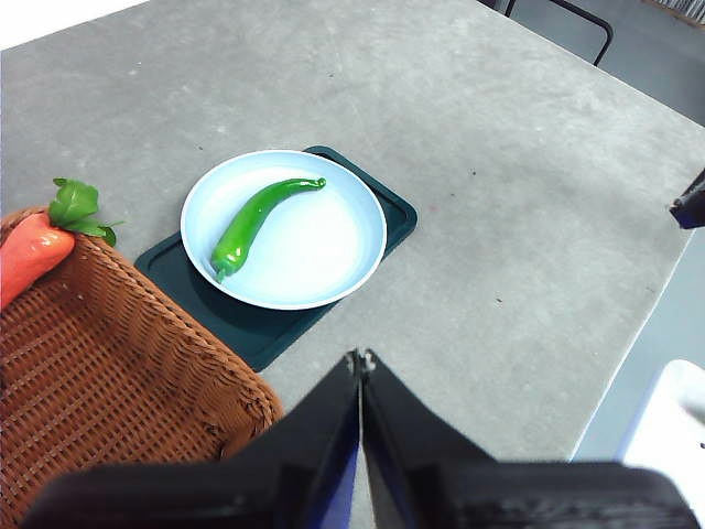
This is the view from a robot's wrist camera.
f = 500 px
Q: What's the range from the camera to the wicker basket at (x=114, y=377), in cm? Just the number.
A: 39.5
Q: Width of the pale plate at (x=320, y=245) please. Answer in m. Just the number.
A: 0.202
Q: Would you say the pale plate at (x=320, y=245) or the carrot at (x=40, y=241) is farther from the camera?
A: pale plate
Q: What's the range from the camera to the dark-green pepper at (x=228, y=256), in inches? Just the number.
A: 17.9
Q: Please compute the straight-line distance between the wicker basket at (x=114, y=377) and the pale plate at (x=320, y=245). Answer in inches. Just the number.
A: 8.7
